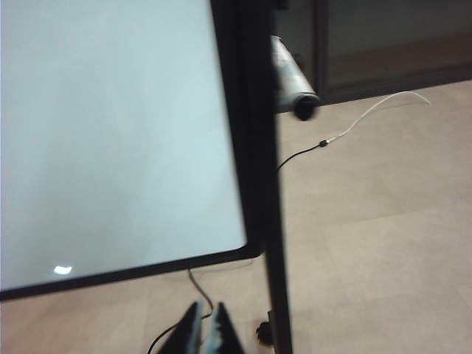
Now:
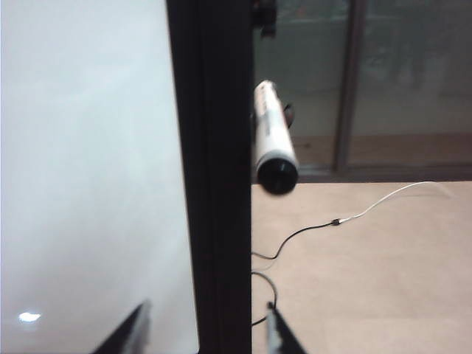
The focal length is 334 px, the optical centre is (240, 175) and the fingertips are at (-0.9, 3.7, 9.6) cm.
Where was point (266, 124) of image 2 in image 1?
[289, 73]
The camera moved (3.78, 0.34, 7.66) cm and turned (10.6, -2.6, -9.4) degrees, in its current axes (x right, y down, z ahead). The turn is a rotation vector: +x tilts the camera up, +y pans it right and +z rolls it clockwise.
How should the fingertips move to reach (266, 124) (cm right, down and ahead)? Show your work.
Match in image 1: (289, 73)
Lens distortion: small
Corrected for the turn = (289, 73) rotated by (-10.6, 2.6, 9.4) degrees = (313, 147)
Parallax in x = 313 − 266 = 47 px
Pixels from centre = 313 − 240 = 73 px
Depth = (focal length × move right − pixels from centre × move ahead) ÷ parallax = (334 × 3.78 − 73 × 7.66) ÷ 47 = (1262.52 − 559.18) ÷ 47 = 703.34 ÷ 47 = 15.0 cm
Right of the camera = (x − centre x) × depth ÷ focal length = (266 − 240) × 15.0 ÷ 334 = 1.2 cm
Down from the camera = (y − centre y) × depth ÷ focal length = (124 − 175) × 15.0 ÷ 334 = -2.3 cm
From the fingertips = (right, down, depth) − fingertips = (1.2, -2.3, 15.0) − (-0.9, 3.7, 9.6) = (2.1, -6.0, 5.4) cm
Between the fingers? no
